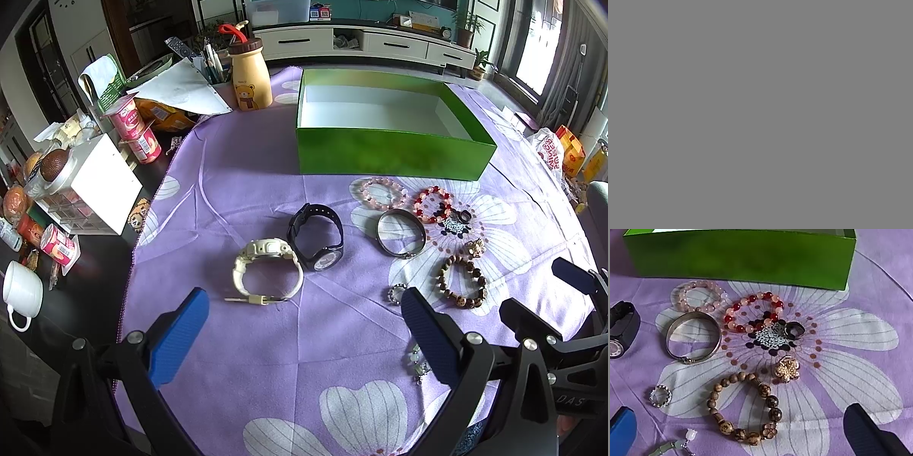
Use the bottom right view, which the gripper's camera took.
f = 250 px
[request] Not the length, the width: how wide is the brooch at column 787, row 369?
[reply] I'd say 2.2 cm.
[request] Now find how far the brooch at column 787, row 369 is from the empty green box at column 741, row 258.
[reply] It comes to 13.5 cm.
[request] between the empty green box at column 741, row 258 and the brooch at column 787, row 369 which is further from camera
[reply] The empty green box is further.
